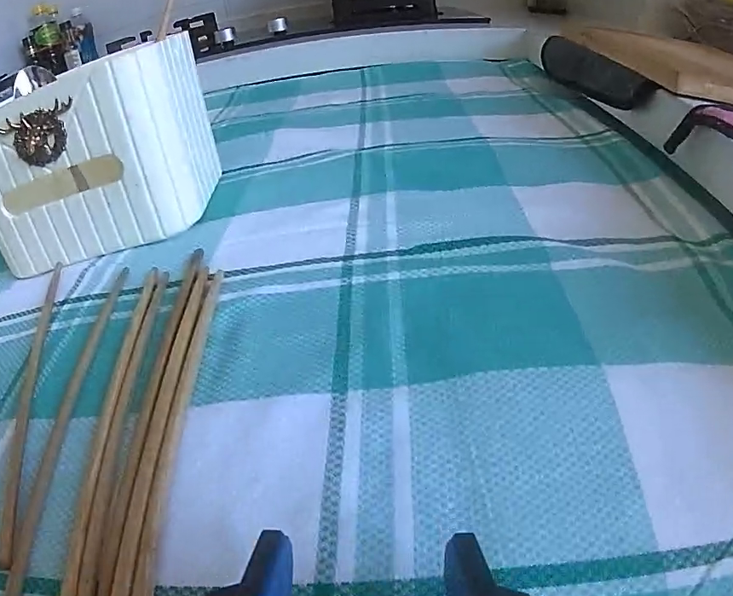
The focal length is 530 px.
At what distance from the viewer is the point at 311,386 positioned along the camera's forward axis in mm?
192

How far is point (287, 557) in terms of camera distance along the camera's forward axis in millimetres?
104

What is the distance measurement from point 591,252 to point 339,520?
181 millimetres

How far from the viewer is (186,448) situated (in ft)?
0.567

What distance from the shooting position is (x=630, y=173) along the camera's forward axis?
0.321 m

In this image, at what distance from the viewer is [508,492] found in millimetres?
144

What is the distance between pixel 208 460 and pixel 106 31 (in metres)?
1.367

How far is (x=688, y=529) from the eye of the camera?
0.400ft

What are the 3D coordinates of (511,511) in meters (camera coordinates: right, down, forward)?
(0.043, 0.060, 0.138)

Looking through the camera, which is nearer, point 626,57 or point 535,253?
point 535,253

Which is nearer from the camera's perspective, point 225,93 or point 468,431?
point 468,431

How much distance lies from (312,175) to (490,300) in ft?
0.645

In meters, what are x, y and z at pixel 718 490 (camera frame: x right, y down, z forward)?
(0.112, 0.055, 0.130)

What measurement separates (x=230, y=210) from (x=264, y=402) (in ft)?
0.626

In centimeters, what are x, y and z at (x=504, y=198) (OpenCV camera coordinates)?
(8.1, -6.2, 30.4)

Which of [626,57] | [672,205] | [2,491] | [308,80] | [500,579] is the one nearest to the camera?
[500,579]

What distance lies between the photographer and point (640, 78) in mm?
334

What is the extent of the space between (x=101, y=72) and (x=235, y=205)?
13.1 centimetres

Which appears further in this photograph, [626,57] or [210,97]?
[210,97]

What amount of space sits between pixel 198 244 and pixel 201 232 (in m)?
0.016

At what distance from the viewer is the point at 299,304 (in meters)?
0.237

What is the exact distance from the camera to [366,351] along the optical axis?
205 millimetres

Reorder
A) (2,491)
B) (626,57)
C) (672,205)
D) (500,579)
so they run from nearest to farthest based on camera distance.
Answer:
(500,579) → (2,491) → (672,205) → (626,57)
